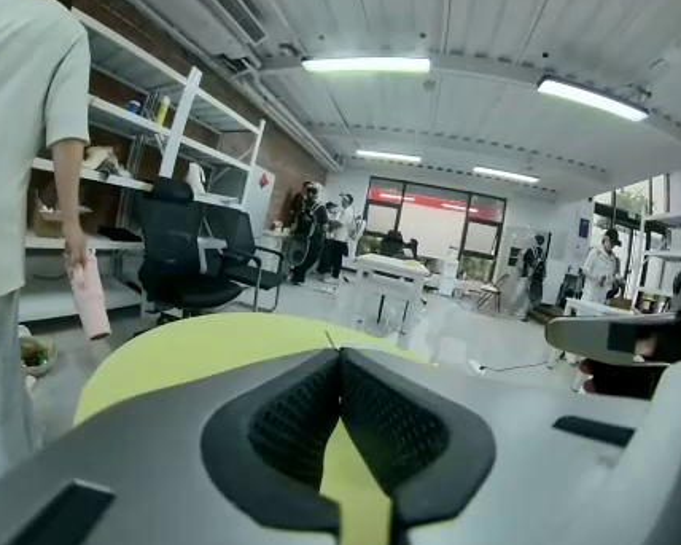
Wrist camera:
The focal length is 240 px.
closer one (pixel (199, 338), pixel (403, 164)): Pixel (199, 338).
depth of pixel (365, 196): 5.16 m.
pixel (532, 228) range from camera: 4.22 m.
